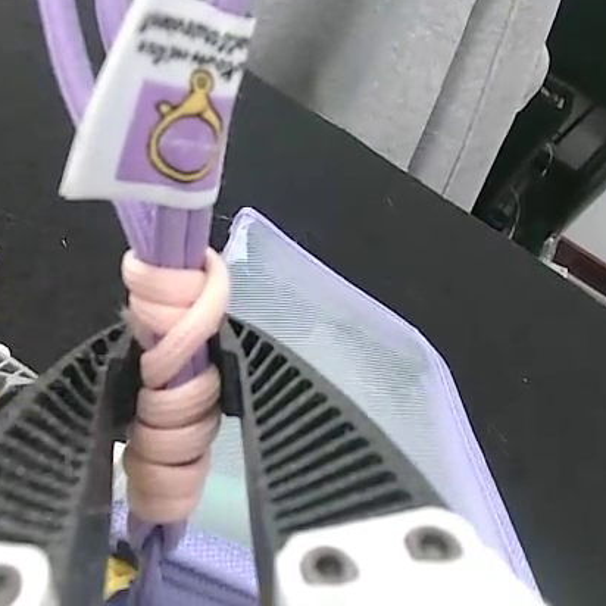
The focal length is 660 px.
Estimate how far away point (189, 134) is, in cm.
9.7
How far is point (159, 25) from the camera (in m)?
0.087
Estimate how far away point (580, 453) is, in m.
0.335
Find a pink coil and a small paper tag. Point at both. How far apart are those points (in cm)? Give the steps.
Pink coil: pixel (175, 305), depth ~ 11.9 cm
Small paper tag: pixel (149, 143), depth ~ 9.6 cm
Difference across the image ~ 2.5 cm
Depth difference = 11.9 - 9.6 = 2.3 cm
Distance = sqrt(difference across the image**2 + depth difference**2) = sqrt(2.5**2 + 2.3**2) = 3.4 cm
